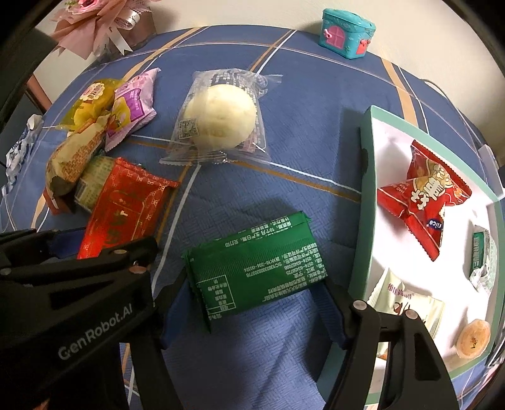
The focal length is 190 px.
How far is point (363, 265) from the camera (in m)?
0.098
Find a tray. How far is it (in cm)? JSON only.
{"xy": [366, 196], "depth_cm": 11.9}
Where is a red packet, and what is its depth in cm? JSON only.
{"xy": [123, 205], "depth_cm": 11.8}
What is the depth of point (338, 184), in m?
0.136
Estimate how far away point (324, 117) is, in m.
0.158
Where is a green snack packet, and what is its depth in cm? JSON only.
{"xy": [256, 262], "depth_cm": 9.3}
